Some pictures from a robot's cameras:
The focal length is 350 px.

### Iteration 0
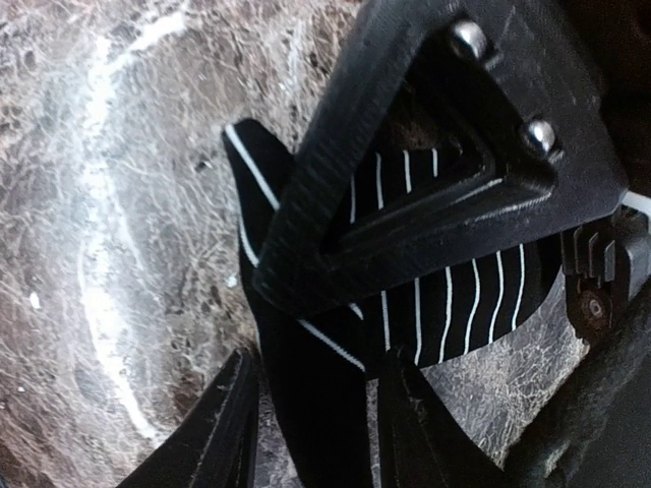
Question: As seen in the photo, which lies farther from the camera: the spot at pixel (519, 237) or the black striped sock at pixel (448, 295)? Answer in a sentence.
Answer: Out of the spot at pixel (519, 237) and the black striped sock at pixel (448, 295), the one further from the camera is the black striped sock at pixel (448, 295).

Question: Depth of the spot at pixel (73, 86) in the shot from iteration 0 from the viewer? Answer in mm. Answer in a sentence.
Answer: The spot at pixel (73, 86) in the shot from iteration 0 lies at roughly 79 mm from the camera.


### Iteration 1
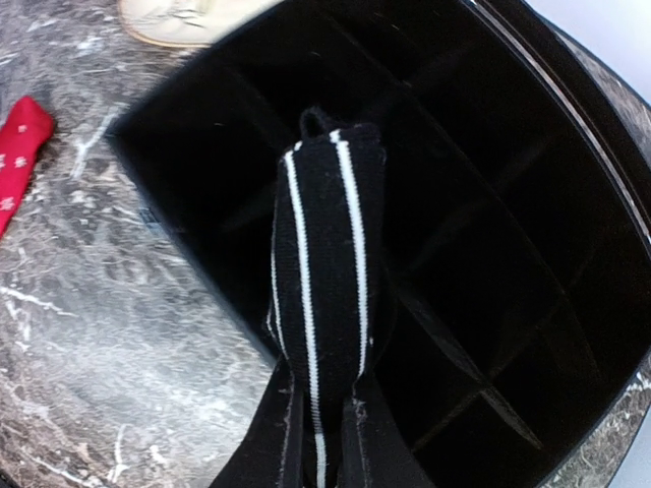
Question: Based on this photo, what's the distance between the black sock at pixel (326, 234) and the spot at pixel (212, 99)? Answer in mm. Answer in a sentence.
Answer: Measured point to point, the black sock at pixel (326, 234) and the spot at pixel (212, 99) are 166 mm apart.


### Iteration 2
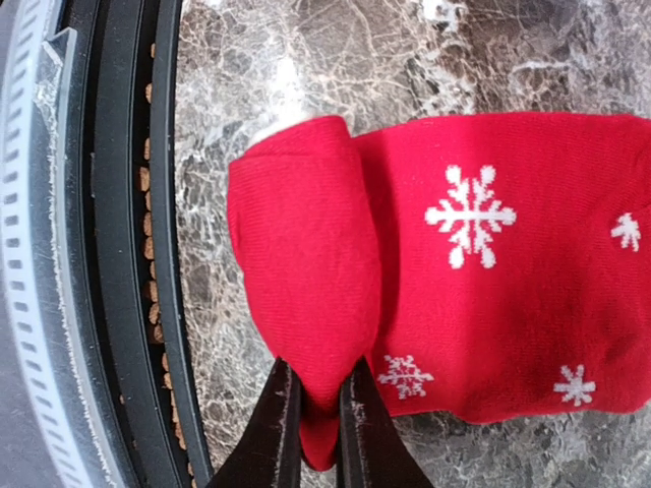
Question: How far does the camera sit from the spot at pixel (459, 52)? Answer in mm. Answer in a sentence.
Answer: The distance from the camera to the spot at pixel (459, 52) is 80 mm.

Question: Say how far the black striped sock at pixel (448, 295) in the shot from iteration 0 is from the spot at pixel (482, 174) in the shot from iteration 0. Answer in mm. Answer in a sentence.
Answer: The distance from the black striped sock at pixel (448, 295) in the shot from iteration 0 to the spot at pixel (482, 174) in the shot from iteration 0 is 53 mm.

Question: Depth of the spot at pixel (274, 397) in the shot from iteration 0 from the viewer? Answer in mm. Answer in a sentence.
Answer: The spot at pixel (274, 397) in the shot from iteration 0 sits 104 mm from the camera.

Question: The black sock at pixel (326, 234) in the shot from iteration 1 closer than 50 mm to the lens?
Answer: Nope

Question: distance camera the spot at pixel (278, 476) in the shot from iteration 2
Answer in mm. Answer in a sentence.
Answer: The spot at pixel (278, 476) in the shot from iteration 2 lies at roughly 44 mm from the camera.

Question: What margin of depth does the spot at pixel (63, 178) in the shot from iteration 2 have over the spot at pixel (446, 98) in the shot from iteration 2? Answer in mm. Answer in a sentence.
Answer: The front-to-back separation from the spot at pixel (446, 98) in the shot from iteration 2 back to the spot at pixel (63, 178) in the shot from iteration 2 is 34 mm.

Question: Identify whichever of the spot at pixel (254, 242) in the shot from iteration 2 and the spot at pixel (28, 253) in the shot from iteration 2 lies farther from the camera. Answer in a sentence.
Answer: Checking the spot at pixel (254, 242) in the shot from iteration 2 against the spot at pixel (28, 253) in the shot from iteration 2, the farther from the camera turns out to be the spot at pixel (28, 253) in the shot from iteration 2.

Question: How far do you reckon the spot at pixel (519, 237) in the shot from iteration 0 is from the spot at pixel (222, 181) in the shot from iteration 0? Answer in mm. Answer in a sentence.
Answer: The spot at pixel (519, 237) in the shot from iteration 0 and the spot at pixel (222, 181) in the shot from iteration 0 sit about 77 mm from each other.

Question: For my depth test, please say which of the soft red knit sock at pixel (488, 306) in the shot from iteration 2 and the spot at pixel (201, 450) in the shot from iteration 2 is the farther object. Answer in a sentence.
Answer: Comparing the spot at pixel (201, 450) in the shot from iteration 2 and the soft red knit sock at pixel (488, 306) in the shot from iteration 2, the more distant object is the spot at pixel (201, 450) in the shot from iteration 2.

